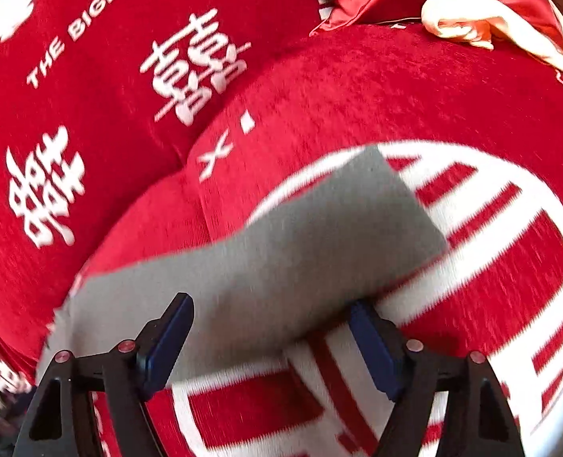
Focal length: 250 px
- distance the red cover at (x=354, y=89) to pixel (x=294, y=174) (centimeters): 10.0
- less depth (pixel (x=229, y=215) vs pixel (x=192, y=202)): pixel (x=229, y=215)
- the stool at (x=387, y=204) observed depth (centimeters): Not visible.
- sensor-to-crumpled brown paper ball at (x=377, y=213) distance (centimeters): Crumpled brown paper ball not visible.
